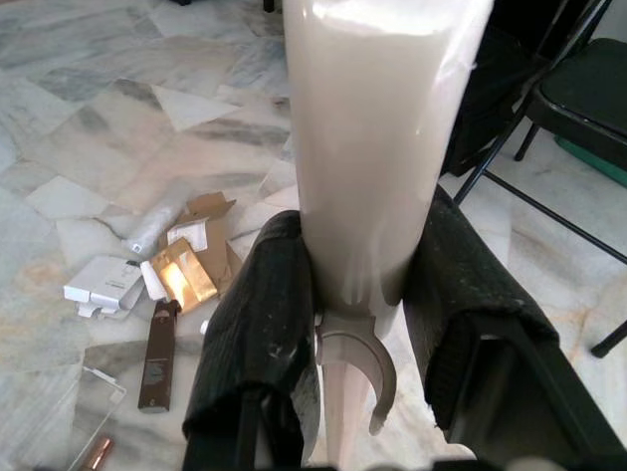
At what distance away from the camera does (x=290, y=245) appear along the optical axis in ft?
0.246

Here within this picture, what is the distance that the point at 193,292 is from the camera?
32.43 inches

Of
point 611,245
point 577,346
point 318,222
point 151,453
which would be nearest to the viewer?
point 318,222

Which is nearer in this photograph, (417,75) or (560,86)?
(417,75)

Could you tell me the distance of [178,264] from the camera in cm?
83.9

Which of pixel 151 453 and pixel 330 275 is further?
pixel 151 453

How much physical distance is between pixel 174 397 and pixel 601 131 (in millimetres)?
860

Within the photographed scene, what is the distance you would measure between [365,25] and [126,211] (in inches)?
40.45

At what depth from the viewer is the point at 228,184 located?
42.06 inches

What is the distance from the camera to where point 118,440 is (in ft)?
2.307

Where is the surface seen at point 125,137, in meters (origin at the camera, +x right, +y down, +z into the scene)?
(-0.536, -0.279, 1.146)

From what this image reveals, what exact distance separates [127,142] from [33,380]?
0.656m

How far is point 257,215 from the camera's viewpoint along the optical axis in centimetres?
101.3

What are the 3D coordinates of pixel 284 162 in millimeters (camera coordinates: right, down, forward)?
(-83, -205, 1135)

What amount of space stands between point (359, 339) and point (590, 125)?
741 mm

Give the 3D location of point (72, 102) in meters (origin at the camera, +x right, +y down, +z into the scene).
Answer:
(-0.737, -0.408, 1.223)

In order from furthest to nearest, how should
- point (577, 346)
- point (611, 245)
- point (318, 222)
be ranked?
point (611, 245), point (577, 346), point (318, 222)

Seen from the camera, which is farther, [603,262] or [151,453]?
[603,262]

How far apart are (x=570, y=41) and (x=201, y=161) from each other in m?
0.917

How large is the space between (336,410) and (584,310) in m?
1.027

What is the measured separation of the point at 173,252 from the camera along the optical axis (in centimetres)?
85.4

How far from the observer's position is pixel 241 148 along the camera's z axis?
45.45 inches

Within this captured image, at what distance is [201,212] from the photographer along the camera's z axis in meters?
0.948
